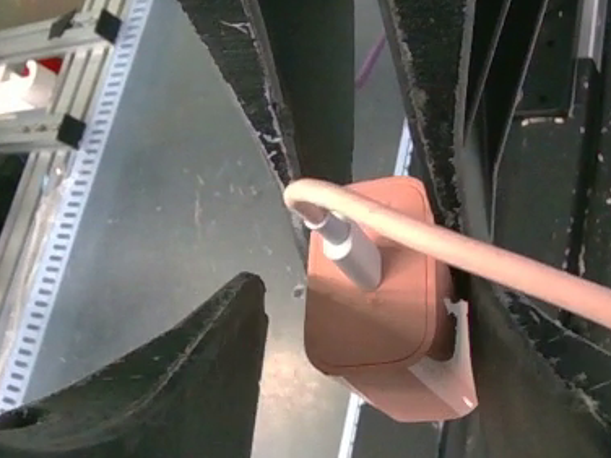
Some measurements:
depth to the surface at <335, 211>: 12.5 centimeters.
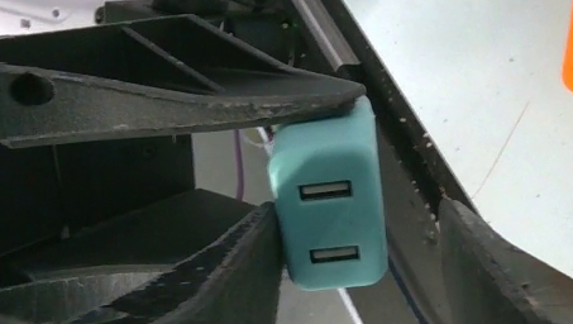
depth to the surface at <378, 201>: 13.1 centimeters.
